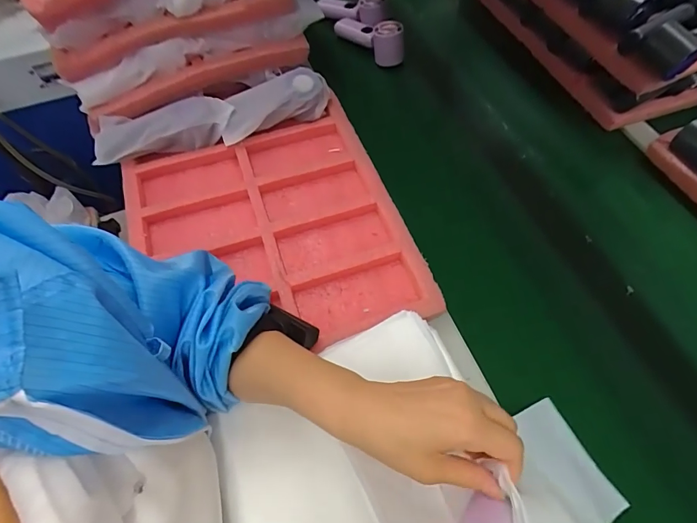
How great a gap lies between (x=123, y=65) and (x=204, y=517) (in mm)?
553

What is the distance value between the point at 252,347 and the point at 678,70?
0.68 meters

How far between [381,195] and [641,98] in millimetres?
429

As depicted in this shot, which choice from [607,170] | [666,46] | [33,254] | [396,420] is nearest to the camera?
[33,254]

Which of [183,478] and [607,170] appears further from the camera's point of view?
[607,170]

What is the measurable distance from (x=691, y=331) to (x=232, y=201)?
737 mm

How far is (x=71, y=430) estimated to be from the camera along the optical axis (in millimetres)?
207

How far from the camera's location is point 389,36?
71.8 cm

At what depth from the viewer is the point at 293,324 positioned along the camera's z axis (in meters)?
0.42

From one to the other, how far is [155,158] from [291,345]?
0.38 meters

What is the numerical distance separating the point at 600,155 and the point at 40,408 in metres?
0.85

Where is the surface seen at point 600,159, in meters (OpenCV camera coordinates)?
(0.460, -0.186, 0.740)

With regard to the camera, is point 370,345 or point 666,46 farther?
point 666,46

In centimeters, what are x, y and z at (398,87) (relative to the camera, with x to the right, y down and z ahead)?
(10.2, -35.3, 82.6)

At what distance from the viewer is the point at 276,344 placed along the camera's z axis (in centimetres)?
36.1

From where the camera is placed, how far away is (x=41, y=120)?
820mm

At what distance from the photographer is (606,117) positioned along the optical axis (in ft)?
2.13

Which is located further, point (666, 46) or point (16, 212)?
point (666, 46)

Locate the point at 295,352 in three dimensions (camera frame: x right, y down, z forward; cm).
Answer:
(-4.6, 8.0, 35.5)

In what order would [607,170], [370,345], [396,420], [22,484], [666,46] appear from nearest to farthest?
1. [22,484]
2. [396,420]
3. [370,345]
4. [666,46]
5. [607,170]

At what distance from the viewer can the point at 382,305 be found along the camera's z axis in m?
0.48

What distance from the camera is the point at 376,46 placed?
2.445 ft

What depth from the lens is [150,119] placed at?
1.858ft
